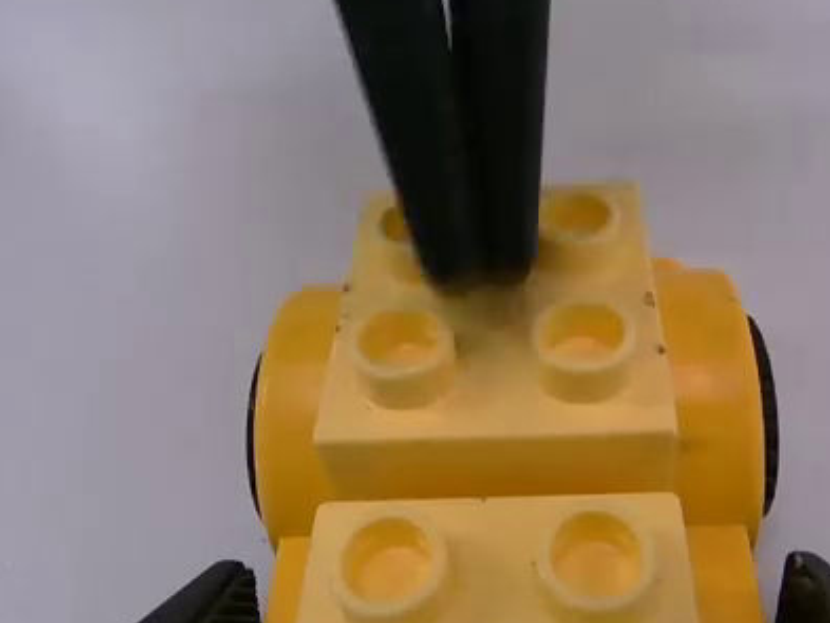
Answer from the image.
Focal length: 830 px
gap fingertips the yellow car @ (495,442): 0.03 m
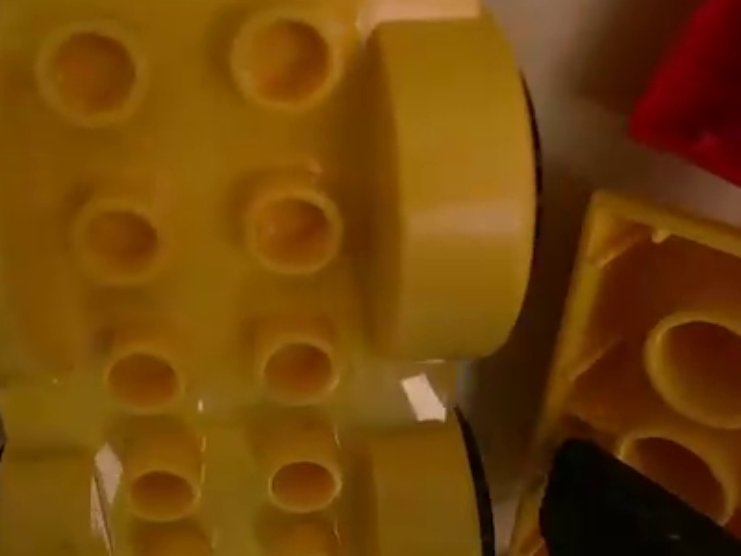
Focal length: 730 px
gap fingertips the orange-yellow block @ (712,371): 0.06 m
